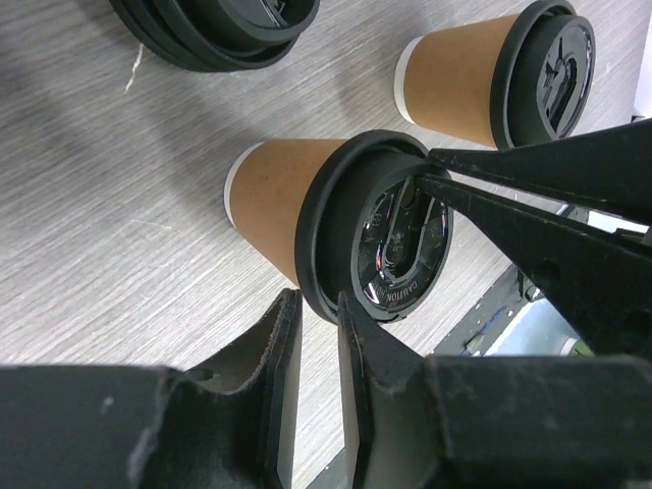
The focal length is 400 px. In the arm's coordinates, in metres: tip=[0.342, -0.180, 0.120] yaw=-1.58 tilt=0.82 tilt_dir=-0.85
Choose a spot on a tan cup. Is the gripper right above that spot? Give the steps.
Tan cup: pixel (444, 68)
Going straight down, the gripper lands at: (299, 284)
Offset right in the image ≈ 0.142 m
Offset up in the image ≈ 0.085 m
Image right, in the arm's axes = (cos(yaw), sin(yaw)) = (cos(-1.58), sin(-1.58)) = (-0.009, -1.000)
Image up, in the arm's axes = (-sin(yaw), cos(yaw)) = (1.000, -0.009)
Move = offset right × image right + offset up × image up = 0.142 × (-0.009, -1.000) + 0.085 × (1.000, -0.009) = (0.084, -0.143) m
Goal = tip + move = (0.342, -0.180) + (0.084, -0.143) = (0.426, -0.323) m
Length of the move = √(0.084² + (-0.143)²) = 0.166 m
Lined up (within 0.02 m)? 0.166 ≥ 0.02, so no
